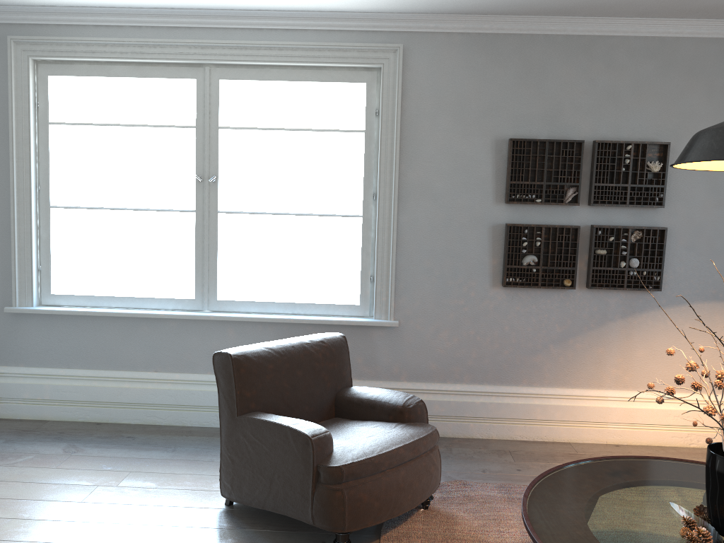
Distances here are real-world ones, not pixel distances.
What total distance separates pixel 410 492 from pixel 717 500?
1.26 metres

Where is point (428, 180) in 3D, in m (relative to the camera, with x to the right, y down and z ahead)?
(0.44, -0.57, 4.10)

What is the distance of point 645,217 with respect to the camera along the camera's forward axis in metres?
4.07

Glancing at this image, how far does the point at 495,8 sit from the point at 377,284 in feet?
6.10

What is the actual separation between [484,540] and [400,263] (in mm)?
1843

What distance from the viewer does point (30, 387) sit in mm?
4281

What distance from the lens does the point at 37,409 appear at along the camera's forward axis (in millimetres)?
4295

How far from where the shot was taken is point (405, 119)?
4074 millimetres

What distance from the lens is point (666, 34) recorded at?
3961mm

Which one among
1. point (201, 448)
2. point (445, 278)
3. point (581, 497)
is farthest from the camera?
point (445, 278)

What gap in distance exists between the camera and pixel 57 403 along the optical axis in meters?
4.29

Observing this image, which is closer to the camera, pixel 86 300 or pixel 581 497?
pixel 581 497

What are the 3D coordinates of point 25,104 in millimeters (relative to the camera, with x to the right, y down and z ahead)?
(-2226, -1073, 4143)

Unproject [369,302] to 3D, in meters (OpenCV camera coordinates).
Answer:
(0.05, 0.23, 4.23)

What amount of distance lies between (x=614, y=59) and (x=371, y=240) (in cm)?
193

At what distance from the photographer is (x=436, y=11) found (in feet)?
12.8

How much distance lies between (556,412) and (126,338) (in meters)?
2.94

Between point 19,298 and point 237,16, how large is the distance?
2380 mm

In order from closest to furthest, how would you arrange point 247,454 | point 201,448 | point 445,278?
point 247,454
point 201,448
point 445,278

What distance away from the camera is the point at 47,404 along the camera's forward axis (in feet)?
14.1

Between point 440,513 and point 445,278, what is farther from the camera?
point 445,278

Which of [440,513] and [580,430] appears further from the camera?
[580,430]

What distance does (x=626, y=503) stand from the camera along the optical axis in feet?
7.28
